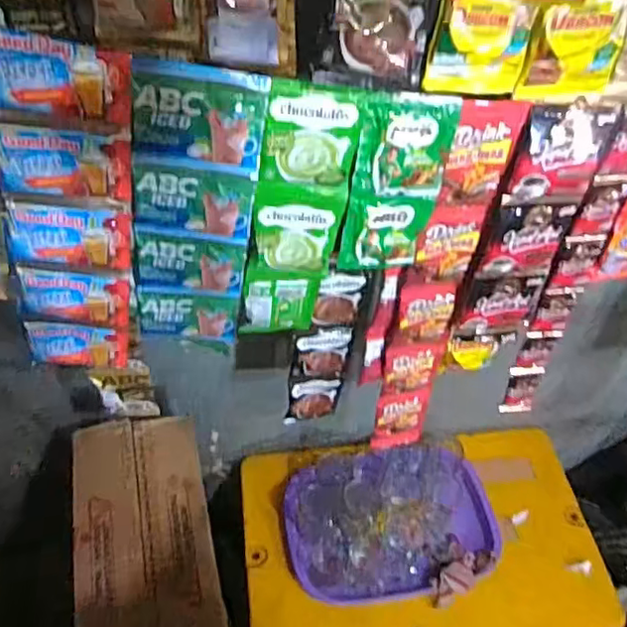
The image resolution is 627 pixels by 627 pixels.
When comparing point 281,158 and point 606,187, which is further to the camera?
point 606,187

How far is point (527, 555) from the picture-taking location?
1.20 metres

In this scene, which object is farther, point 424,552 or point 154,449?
point 424,552

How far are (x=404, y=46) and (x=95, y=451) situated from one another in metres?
0.78

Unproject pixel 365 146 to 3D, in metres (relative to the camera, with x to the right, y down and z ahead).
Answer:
(0.050, -0.160, 0.583)

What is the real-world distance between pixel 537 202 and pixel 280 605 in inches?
34.75

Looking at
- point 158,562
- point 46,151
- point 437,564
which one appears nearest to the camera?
point 46,151

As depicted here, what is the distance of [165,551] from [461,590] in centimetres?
57.7

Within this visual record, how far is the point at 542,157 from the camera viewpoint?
615mm

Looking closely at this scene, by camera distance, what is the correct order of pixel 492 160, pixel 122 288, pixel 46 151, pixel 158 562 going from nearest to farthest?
pixel 46 151 → pixel 492 160 → pixel 122 288 → pixel 158 562

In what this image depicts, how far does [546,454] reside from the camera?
1.35 m

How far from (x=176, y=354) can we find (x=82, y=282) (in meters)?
0.40

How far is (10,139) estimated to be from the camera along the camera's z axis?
53.5 centimetres

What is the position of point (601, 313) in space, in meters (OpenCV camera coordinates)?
(0.552, 0.001, 1.166)

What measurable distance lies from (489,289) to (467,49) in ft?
1.00

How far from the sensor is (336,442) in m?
1.33

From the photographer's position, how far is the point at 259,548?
47.25 inches

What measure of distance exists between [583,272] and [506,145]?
24.3 centimetres

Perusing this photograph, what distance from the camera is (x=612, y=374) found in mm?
1325

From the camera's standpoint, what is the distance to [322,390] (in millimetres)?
949

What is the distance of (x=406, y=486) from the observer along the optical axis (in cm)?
123.0

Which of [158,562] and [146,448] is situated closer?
[158,562]

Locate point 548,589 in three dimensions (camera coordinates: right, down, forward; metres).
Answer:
(0.452, 0.533, 1.174)
